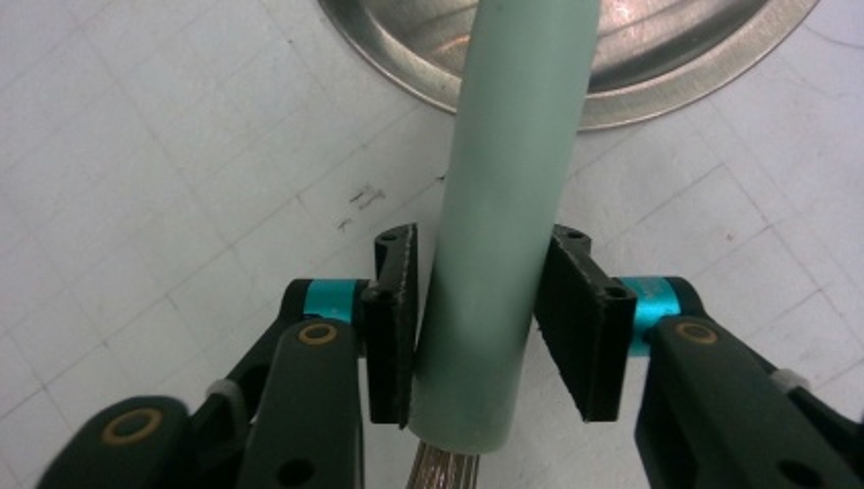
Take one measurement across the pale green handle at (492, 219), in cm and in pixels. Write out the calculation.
True span ≈ 1.9 cm
Opposite edges: (443, 211), (551, 230)
Apparent span = √((551 − 443)² + (230 − 211)²) = 110 px
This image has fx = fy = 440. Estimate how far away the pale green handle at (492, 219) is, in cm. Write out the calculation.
Distance = focal length × true span / apparent span = 440 × 1.9 / 110 = 7.6 cm
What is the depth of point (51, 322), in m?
0.13
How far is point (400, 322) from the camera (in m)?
0.07
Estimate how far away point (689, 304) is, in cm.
7.2
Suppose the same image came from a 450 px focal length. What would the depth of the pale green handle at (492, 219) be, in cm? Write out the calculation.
Distance = focal length × true span / apparent span = 450 × 1.9 / 110 = 7.8 cm
